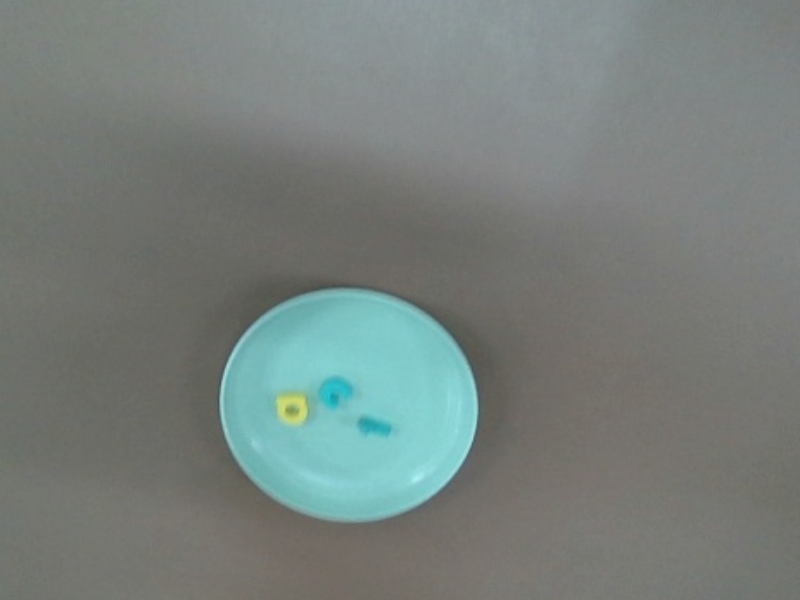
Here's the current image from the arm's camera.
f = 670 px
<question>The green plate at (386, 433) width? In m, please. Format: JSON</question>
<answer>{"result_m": 0.199}</answer>
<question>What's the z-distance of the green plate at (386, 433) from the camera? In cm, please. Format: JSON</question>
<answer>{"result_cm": 54.8}</answer>
